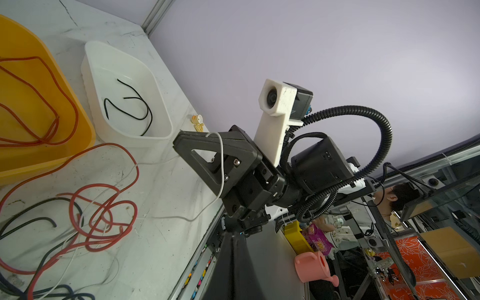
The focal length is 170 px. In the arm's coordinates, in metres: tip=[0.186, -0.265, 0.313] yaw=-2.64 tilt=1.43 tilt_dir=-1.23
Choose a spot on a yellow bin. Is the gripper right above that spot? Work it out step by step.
Yellow bin: pixel (35, 158)
Going straight down, the gripper lands: below the picture
Offset right in the picture ≈ -0.140 m
Offset up in the picture ≈ 0.158 m
Picture right, in the arm's axes = (cos(yaw), sin(yaw)) = (cos(-2.64), sin(-2.64)) = (-0.877, -0.481)
Picture up, in the arm's axes = (-sin(yaw), cos(yaw)) = (0.481, -0.877)
Move = offset right × picture right + offset up × picture up = -0.140 × (-0.877, -0.481) + 0.158 × (0.481, -0.877) = (0.199, -0.071) m
Target = tip + move = (0.186, -0.265) + (0.199, -0.071) = (0.385, -0.336) m
Distance to move = √(0.199² + (-0.071)²) = 0.211 m
Lined up (within 0.02 m)? 0.211 ≥ 0.02, so no
